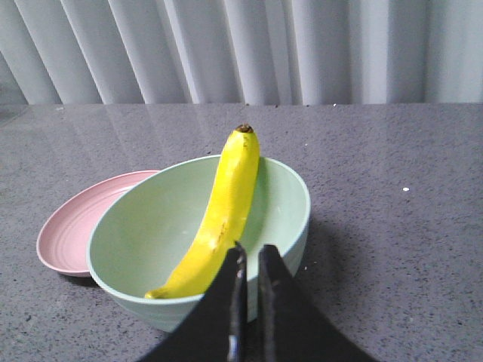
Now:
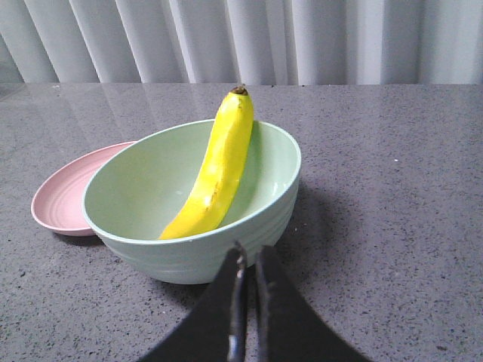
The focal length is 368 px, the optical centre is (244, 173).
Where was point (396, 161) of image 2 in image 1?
[406, 190]
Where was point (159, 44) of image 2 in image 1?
[162, 66]
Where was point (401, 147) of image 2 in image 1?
[410, 174]
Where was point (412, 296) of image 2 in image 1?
[428, 345]
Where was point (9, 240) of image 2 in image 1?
[15, 280]
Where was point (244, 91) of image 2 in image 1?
[249, 129]
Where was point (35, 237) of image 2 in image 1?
[41, 276]
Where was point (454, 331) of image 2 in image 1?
out of view
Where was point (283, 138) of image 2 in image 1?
[290, 175]
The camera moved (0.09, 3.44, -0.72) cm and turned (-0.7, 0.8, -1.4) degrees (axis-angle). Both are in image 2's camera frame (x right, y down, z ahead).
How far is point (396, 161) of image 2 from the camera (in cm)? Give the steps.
In image 1: (406, 190)
Lens distortion: small
With the camera's turn undone = (406, 190) rotated by (0.7, -0.8, 1.4) degrees = (399, 189)
Disparity in y = 189 − 161 = 28 px
Pixels from centre = 189 − 173 = 16 px
Depth = (focal length × move down − pixels from centre × move ahead) ÷ disparity = (368 × 3.44 − 16 × (-0.72)) ÷ 28 = (1265.92 − (-11.52)) ÷ 28 = 1277.44 ÷ 28 = 45.6 cm
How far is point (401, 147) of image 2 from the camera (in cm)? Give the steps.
In image 1: (410, 174)
Lens distortion: small
With the camera's turn undone = (410, 174) rotated by (0.7, -0.8, 1.4) degrees = (404, 173)
Disparity in y = 173 − 147 = 26 px
Pixels from centre = 173 − 173 = 0 px
Depth = (focal length × move down − pixels from centre × move ahead) ÷ disparity = (368 × 3.44 − 0 × (-0.72)) ÷ 26 = (1265.92 − 0) ÷ 26 = 1265.92 ÷ 26 = 48.7 cm
